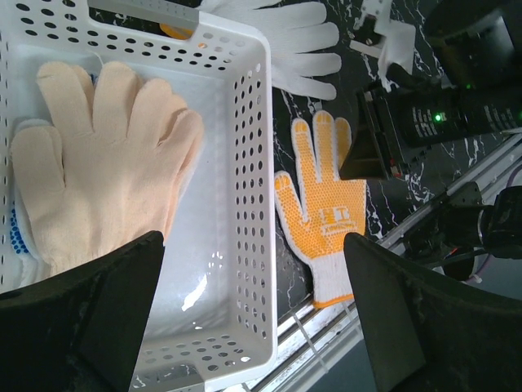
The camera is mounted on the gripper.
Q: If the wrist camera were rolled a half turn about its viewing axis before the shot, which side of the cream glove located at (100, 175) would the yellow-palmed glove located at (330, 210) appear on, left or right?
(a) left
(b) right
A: a
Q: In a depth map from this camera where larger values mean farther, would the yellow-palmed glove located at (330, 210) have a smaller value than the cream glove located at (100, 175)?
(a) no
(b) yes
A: a
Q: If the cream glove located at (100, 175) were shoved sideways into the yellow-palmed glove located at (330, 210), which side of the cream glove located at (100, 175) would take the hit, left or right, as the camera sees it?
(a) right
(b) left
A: a
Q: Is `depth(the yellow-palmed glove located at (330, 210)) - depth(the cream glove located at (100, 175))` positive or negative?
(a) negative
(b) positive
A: b
